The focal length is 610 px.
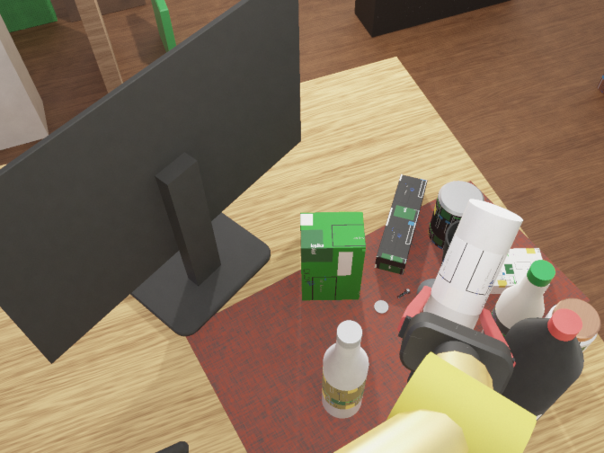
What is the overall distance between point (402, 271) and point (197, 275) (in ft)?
1.123

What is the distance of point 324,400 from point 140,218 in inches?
14.53

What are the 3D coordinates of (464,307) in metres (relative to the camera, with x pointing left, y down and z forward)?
(-0.178, 0.089, 0.673)

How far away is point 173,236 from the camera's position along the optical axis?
0.926 meters

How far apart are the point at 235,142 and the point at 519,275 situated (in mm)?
507

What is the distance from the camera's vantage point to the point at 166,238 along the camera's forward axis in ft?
2.995

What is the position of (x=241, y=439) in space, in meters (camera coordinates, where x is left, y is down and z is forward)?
(0.088, 0.310, 0.882)

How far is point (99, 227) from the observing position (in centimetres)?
77.5

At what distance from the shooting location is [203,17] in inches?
99.44

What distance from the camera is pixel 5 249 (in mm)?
667

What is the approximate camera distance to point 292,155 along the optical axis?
47.17 inches

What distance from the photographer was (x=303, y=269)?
0.929 metres

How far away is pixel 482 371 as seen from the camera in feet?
1.600

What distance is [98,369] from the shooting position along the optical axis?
94.5 cm

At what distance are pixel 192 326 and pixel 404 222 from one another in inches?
15.67

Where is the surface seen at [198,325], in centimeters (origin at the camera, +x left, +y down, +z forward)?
(16.8, 16.0, 97.6)

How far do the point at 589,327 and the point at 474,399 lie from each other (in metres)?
0.499

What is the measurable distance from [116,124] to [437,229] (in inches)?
22.41
